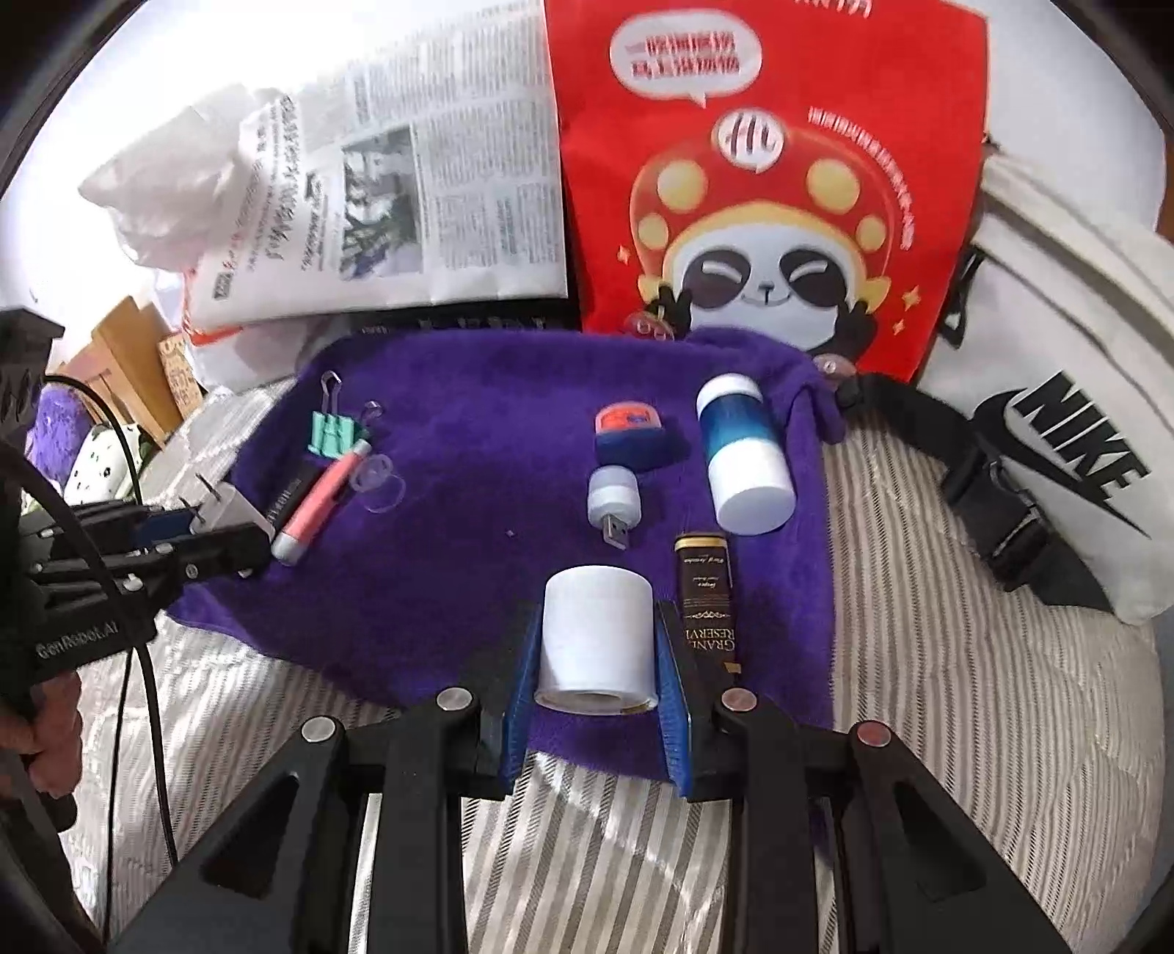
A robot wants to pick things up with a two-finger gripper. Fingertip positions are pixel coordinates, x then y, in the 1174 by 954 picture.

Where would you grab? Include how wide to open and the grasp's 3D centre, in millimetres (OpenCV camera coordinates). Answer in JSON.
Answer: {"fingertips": [[346, 511], [414, 464]], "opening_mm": 47, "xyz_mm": [-119, -6, 229]}

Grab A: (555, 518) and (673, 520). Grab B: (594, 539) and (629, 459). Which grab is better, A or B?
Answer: A

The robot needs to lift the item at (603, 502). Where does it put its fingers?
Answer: [[566, 521], [663, 517]]

